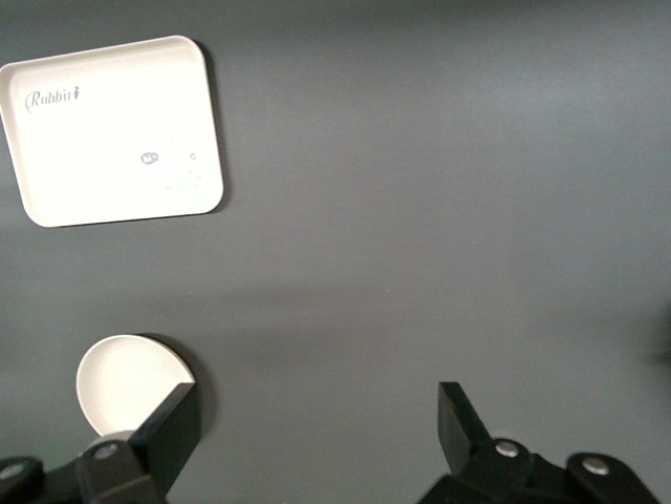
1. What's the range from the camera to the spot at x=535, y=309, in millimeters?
512 mm
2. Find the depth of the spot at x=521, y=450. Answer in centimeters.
10.3 cm
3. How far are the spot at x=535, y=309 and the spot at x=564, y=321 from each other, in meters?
0.040 m
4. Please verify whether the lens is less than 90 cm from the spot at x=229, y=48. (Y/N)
Y
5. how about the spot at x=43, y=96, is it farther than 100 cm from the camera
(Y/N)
N
